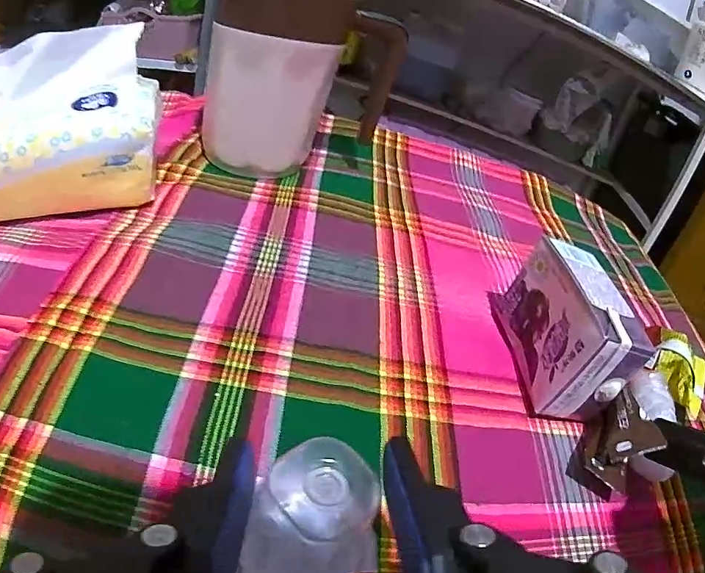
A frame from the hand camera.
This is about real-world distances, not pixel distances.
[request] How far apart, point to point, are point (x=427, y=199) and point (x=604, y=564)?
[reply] Somewhere around 0.28m.
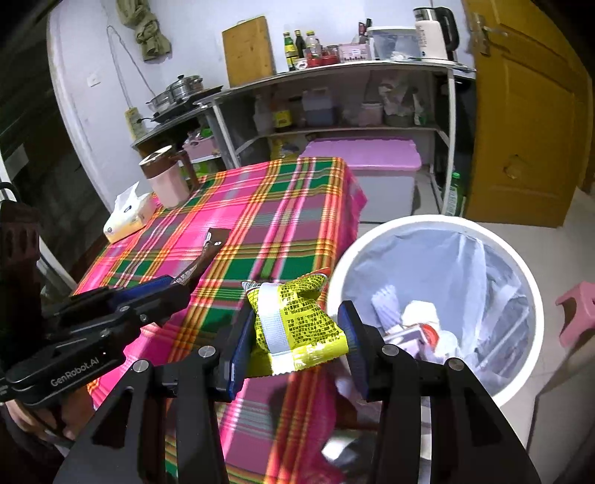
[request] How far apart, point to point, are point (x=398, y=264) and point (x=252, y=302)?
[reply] Somewhere around 0.24m.
